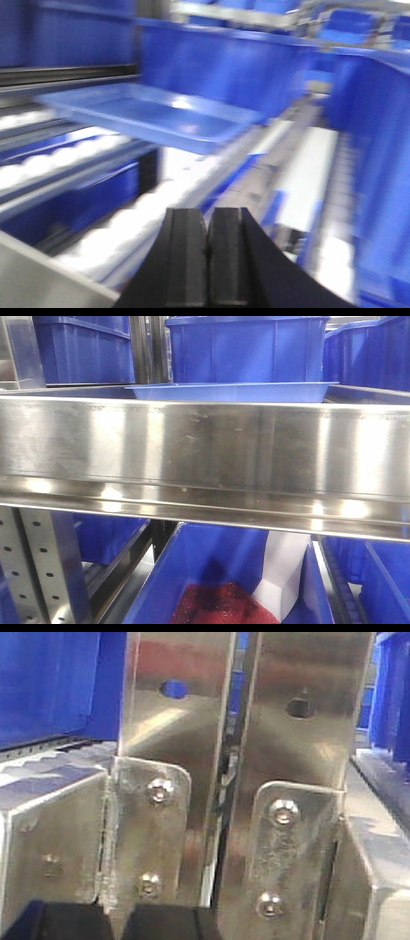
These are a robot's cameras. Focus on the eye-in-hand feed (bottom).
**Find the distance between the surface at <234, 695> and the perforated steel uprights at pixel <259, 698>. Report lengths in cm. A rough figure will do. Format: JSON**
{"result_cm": 2}

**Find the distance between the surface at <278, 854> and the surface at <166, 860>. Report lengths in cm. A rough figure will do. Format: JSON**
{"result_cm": 5}

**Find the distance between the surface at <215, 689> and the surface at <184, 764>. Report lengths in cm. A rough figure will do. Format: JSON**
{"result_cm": 4}

